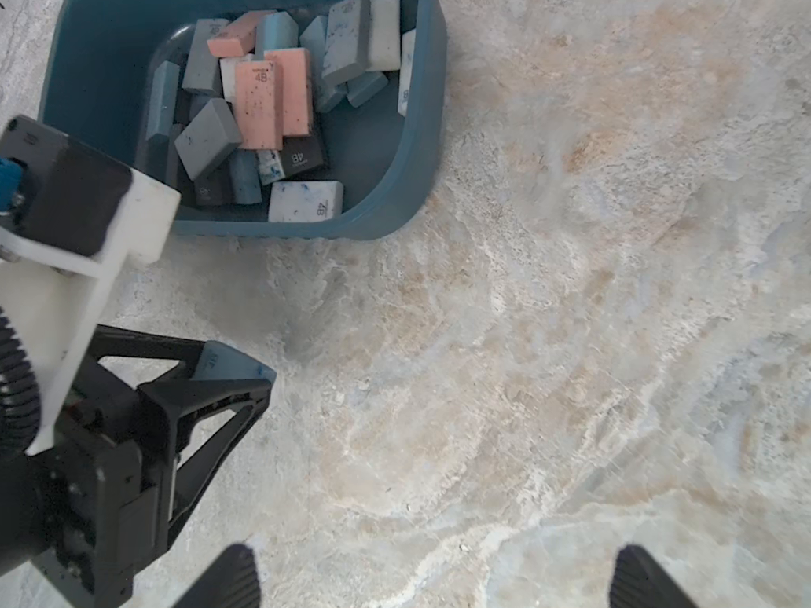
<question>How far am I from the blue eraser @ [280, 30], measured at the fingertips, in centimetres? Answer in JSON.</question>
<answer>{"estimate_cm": 30.2}</answer>
